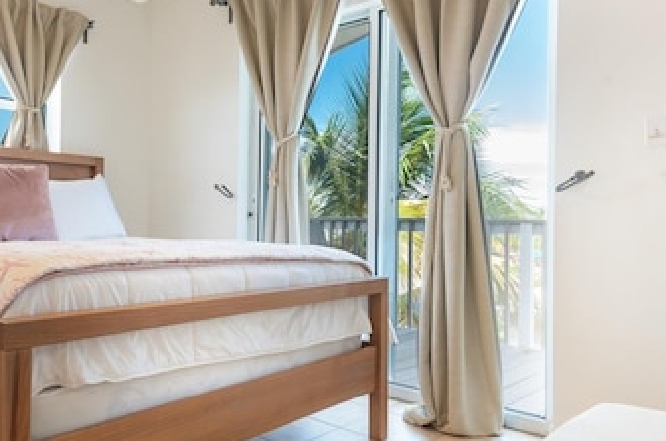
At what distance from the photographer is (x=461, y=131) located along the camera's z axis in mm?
2641

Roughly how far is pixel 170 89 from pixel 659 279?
119 inches

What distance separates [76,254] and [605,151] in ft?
6.61

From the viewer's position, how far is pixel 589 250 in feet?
8.16

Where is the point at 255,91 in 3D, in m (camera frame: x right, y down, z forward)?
(-0.46, -0.74, 3.35)

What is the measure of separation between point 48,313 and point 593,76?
7.25ft

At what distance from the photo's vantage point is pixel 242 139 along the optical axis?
142 inches

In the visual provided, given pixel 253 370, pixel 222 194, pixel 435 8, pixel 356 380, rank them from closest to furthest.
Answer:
1. pixel 253 370
2. pixel 356 380
3. pixel 435 8
4. pixel 222 194

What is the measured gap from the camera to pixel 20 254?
1420 millimetres

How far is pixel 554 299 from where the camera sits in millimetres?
2572

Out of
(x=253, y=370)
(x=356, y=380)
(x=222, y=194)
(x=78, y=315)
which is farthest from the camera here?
(x=222, y=194)

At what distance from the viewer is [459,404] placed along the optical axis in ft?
8.28

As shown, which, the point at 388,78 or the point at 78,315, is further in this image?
the point at 388,78

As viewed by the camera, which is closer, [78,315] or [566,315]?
[78,315]

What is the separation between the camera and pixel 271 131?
328 centimetres

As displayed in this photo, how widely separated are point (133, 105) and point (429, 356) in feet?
8.67

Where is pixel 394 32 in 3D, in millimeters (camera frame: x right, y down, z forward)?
(280, -921, 2971)

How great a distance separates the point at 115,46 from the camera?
3.85 m

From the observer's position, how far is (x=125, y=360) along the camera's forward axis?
138 cm

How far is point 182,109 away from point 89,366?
112 inches

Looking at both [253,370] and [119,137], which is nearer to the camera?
[253,370]

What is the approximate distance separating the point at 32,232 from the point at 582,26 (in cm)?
255

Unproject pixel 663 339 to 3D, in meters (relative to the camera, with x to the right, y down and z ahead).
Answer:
(1.18, 0.44, 2.34)
